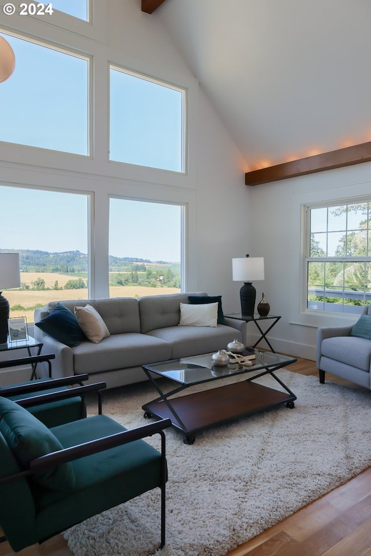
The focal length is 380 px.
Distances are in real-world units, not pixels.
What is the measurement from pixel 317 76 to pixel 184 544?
452 cm

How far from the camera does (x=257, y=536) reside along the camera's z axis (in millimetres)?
1848

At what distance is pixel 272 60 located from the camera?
174 inches

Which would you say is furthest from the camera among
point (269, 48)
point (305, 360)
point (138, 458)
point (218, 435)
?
point (305, 360)

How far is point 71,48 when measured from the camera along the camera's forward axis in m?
4.23

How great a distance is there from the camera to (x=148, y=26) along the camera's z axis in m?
4.80

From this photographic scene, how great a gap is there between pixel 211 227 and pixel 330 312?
202 cm

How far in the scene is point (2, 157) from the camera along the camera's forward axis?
12.6ft

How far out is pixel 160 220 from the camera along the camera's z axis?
5172mm

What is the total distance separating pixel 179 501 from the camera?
82.5 inches

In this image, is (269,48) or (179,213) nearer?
(269,48)

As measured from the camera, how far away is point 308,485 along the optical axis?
2.24 meters

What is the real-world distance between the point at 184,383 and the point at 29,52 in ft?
12.3

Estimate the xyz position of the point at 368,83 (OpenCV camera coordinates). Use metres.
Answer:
(1.90, -2.03, 3.98)

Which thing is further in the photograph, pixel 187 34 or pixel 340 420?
pixel 187 34

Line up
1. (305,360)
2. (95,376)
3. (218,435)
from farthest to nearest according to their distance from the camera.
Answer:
(305,360)
(95,376)
(218,435)

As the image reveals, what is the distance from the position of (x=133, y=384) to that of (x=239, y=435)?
153 cm

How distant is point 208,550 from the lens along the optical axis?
1.74 meters

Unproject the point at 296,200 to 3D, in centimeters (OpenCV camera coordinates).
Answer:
(155, -109, 536)

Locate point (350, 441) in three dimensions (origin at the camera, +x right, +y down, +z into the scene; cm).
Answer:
(120, 119, 278)

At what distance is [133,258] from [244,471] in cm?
309

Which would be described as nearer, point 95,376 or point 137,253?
point 95,376

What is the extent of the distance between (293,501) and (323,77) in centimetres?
415
